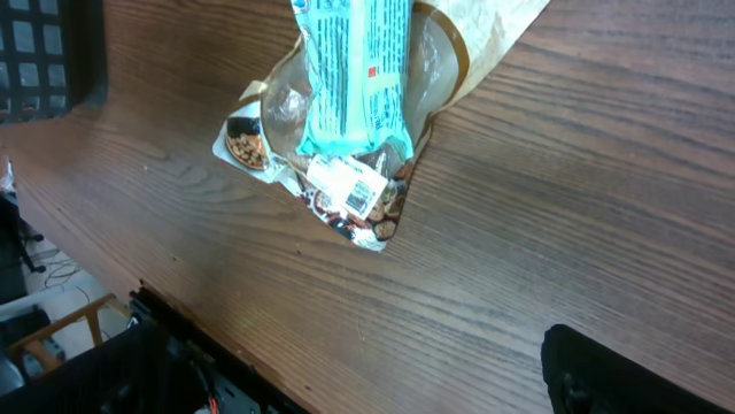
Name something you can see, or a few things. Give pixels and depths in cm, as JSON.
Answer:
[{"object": "packet", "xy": [357, 69], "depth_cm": 19.3}]

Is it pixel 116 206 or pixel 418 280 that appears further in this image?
pixel 116 206

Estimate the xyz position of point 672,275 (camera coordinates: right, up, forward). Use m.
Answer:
(0.158, -0.036, 0.189)

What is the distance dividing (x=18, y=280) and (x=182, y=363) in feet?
14.045

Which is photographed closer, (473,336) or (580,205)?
(580,205)

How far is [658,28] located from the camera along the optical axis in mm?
170

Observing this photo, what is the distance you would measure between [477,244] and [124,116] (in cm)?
41.5

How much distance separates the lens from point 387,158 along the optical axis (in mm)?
224

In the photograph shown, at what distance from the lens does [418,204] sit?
0.256m

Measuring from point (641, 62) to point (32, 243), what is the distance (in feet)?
14.490

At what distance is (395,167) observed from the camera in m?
0.225

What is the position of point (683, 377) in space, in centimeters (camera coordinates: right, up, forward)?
(17.1, -9.2, 19.7)

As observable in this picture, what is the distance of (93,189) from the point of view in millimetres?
513

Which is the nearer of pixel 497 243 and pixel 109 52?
pixel 497 243

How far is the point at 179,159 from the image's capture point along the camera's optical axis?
389 millimetres

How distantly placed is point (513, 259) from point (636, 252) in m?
0.063

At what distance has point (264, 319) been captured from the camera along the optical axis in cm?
37.6

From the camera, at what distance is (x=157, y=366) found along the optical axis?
0.091 m
